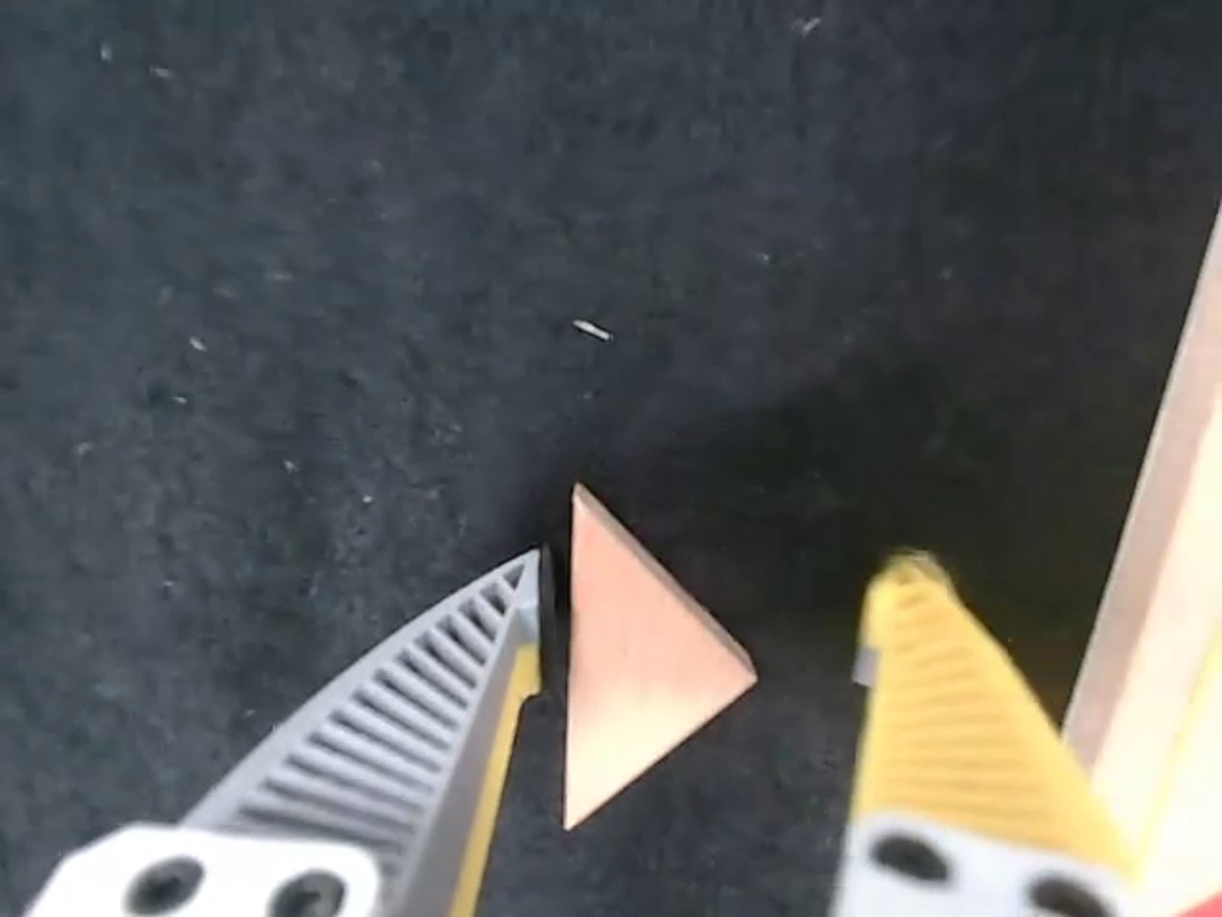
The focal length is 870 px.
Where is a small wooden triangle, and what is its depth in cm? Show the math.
Location: (642, 660)
Endpoints: (570, 657), (751, 662)
Apparent span = √((751 - 570)² + (662 - 657)²) = 181 px
True span ≈ 2.4 cm
Depth = focal length · true span / apparent span = 870 · 2.4 / 181 = 11.5 cm
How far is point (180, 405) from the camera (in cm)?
11.0
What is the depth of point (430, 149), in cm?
10.1
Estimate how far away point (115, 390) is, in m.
0.110
